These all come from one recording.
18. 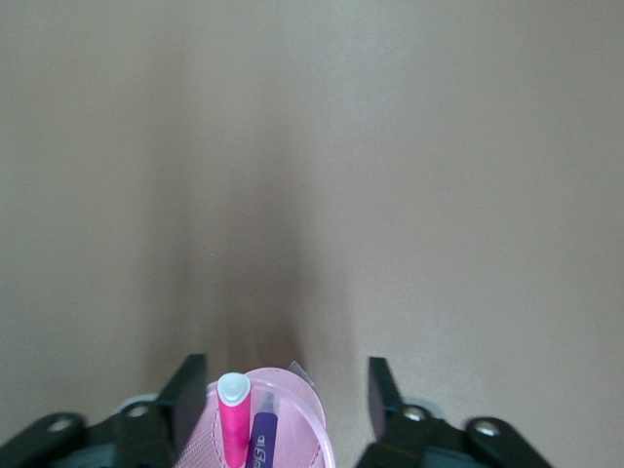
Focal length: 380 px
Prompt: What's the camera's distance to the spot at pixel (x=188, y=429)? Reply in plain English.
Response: The depth is 13.3 cm.

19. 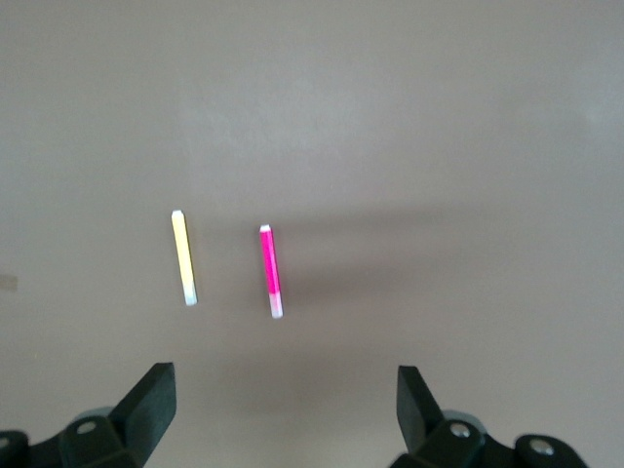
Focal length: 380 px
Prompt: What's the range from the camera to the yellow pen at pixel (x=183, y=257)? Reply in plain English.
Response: I'd say 52.4 cm.

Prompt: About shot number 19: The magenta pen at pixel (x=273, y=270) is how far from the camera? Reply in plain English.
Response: 52.8 cm from the camera.

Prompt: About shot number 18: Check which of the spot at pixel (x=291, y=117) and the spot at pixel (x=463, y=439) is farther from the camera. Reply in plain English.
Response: the spot at pixel (x=291, y=117)

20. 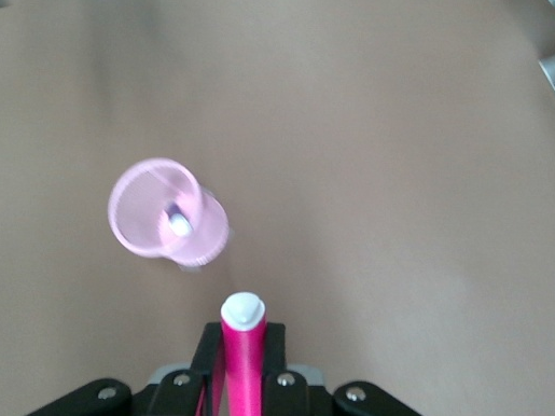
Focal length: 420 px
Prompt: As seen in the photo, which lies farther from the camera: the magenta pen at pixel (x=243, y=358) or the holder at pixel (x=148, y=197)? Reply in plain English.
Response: Probably the holder.

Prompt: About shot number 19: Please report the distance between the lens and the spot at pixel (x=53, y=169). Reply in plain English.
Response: Somewhere near 50.6 cm.

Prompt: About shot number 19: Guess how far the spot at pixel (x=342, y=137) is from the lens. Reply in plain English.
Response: 51.0 cm.

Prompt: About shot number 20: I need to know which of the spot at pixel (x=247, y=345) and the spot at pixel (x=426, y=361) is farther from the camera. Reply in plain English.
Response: The spot at pixel (x=426, y=361) is more distant.

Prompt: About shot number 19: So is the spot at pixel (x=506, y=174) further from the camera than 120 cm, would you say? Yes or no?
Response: No

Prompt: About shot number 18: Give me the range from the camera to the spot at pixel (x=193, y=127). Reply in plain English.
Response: I'd estimate 32.8 cm.

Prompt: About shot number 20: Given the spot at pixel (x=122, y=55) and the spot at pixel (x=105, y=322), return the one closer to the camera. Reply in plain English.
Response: It's the spot at pixel (x=105, y=322).

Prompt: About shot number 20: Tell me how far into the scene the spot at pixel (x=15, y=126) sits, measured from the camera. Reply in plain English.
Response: It's roughly 55.1 cm from the lens.

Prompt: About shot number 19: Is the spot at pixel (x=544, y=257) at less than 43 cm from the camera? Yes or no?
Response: No

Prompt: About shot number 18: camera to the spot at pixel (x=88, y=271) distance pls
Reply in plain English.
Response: Maybe 29.8 cm.

